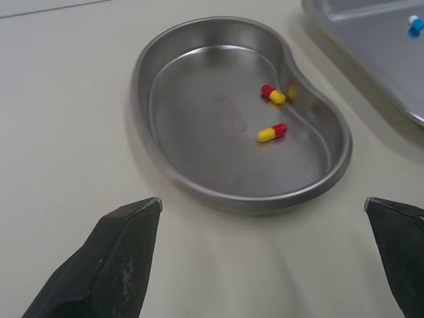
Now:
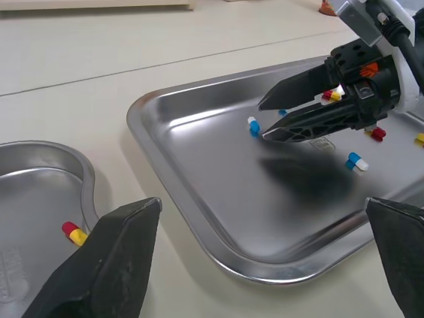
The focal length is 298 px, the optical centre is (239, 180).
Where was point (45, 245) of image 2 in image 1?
[251, 100]
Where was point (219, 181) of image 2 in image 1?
[388, 69]
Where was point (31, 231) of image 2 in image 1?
[237, 89]
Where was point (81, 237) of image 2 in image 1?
[281, 97]
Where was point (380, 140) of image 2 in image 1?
out of view
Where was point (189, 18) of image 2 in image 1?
out of view
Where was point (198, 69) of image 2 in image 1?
out of view
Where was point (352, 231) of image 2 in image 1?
out of view
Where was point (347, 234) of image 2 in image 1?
out of view
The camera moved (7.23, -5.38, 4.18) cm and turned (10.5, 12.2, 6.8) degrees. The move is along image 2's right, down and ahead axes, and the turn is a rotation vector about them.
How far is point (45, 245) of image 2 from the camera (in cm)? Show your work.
Match in image 1: (251, 100)
Lens distortion: small
Corrected for the turn = (251, 100) rotated by (-10.5, -12.2, -6.8) degrees = (181, 159)
Parallax in x = 181 − 45 = 136 px
Pixels from centre = 181 − 239 = -58 px
Depth = (focal length × move right − pixels from centre × move ahead) / parallax = (298 × 7.23 − (-58) × 4.18) / 136 = (2154.54 − (-242.44)) / 136 = 2396.98 / 136 = 17.6 cm
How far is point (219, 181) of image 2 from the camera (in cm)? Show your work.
Match in image 1: (388, 69)
Lens distortion: small
Corrected for the turn = (388, 69) rotated by (-10.5, -12.2, -6.8) degrees = (301, 122)
Parallax in x = 301 − 219 = 82 px
Pixels from centre = 301 − 239 = 62 px
Depth = (focal length × move right − pixels from centre × move ahead) / parallax = (298 × 7.23 − 62 × 4.18) / 82 = (2154.54 − 259.16) / 82 = 1895.38 / 82 = 23.1 cm
